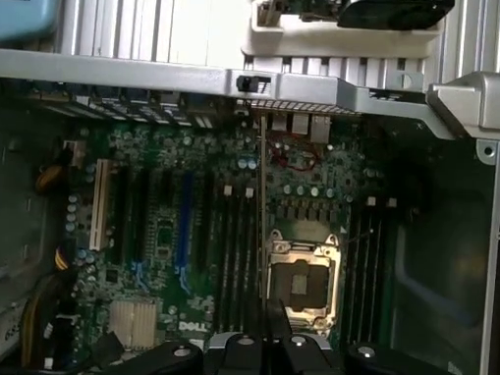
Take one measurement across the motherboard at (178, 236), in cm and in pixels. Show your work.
Physical size ≈ 30.9 cm
Edges: (63, 243), (382, 226)
Apparent size = √((382 − 63)² + (243 − 226)²) = 319 px
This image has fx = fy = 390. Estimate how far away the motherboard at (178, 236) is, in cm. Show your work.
Depth = focal length × physical size ÷ apparent size = 390 × 30.9 ÷ 319 = 37.8 cm
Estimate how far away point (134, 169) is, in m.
0.378
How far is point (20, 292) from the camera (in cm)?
31.7
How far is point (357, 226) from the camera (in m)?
0.378
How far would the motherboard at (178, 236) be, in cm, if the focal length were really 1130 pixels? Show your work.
Depth = focal length × physical size ÷ apparent size = 1130 × 30.9 ÷ 319 = 109.5 cm
